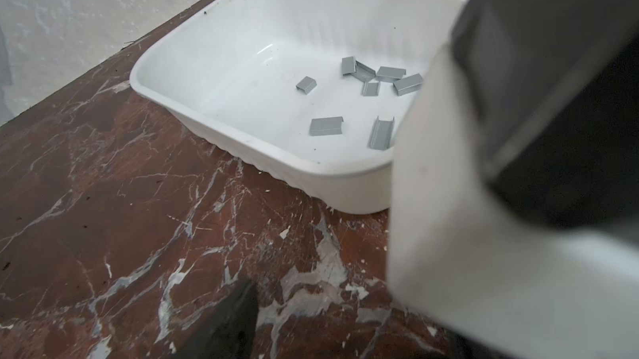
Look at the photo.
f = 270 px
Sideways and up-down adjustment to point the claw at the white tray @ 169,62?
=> Go 15.3 cm to the left and 4.2 cm up.
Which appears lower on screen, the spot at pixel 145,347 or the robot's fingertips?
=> The spot at pixel 145,347 is lower in the image.
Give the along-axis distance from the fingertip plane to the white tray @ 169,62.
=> Something like 17.4 cm.
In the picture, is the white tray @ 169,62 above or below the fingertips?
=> In the picture, the white tray @ 169,62 is above the fingertips.
